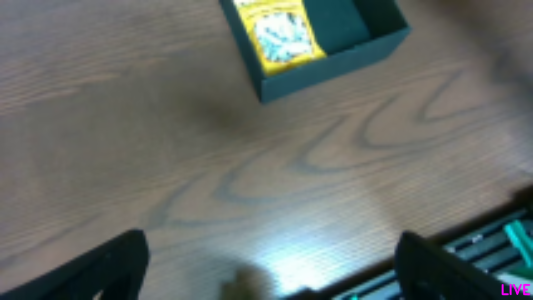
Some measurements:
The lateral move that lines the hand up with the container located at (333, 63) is 8.2 cm to the right.
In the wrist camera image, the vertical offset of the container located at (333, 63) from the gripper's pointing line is 2.1 cm up.
